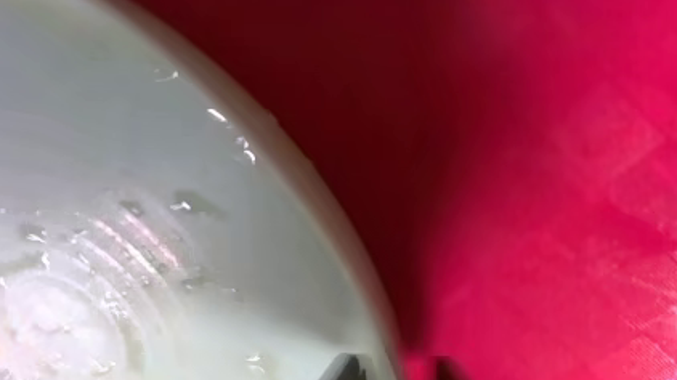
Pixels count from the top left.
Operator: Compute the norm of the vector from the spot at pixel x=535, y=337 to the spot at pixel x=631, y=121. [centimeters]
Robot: ~4 centimeters.
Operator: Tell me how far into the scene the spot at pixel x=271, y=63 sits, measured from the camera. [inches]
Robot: ~3 inches.
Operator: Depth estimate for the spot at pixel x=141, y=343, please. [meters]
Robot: ~0.12 meters.
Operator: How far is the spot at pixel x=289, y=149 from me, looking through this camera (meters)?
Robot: ~0.09 meters.
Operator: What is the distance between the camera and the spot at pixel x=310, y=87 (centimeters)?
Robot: ~9 centimeters.
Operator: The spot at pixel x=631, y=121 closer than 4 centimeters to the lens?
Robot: No.
